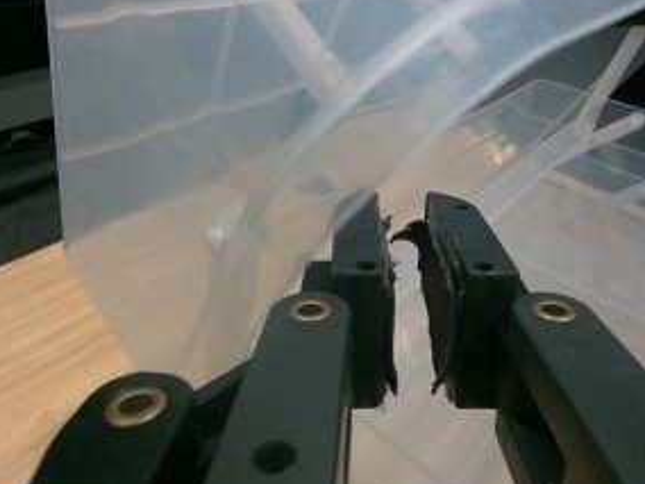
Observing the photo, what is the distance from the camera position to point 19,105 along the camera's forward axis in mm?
1573

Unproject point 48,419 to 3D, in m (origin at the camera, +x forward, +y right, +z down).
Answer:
(0.325, -0.172, 0.112)

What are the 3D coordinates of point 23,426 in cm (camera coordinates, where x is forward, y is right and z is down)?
(32.1, -18.5, 11.5)

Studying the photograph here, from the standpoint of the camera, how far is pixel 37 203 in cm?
167.4

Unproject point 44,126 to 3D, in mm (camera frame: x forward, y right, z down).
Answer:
(2000, -1072, -449)

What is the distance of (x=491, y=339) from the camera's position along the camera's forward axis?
0.083m

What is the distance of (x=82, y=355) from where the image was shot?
36.4 cm

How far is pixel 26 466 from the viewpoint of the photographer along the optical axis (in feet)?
0.986

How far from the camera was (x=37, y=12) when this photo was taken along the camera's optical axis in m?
1.788

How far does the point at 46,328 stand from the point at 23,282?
0.202ft

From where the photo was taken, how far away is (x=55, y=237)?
1.534m

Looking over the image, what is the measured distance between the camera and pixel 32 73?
159.0 cm

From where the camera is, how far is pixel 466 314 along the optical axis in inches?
3.23
